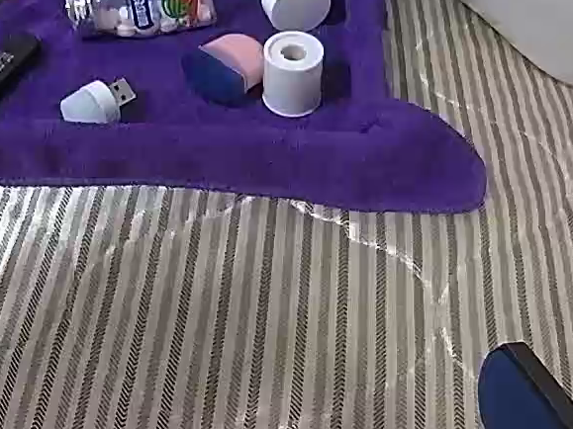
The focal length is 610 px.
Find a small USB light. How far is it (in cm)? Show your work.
Location: (96, 101)
Edges: (60, 101), (133, 101)
Span in pixels = 133 - 60 = 73 px
Actual span ~ 3.5 cm
Distance = focal length * actual span / span in pixels = 610 * 3.5 / 73 = 29.2 cm
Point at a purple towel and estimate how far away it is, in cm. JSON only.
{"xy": [111, 160], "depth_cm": 25.7}
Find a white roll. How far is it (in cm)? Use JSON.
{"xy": [294, 73], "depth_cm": 27.6}
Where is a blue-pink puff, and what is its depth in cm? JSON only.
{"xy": [225, 68], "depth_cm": 29.2}
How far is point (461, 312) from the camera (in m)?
0.232
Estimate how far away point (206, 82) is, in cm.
29.8
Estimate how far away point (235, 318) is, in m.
0.238
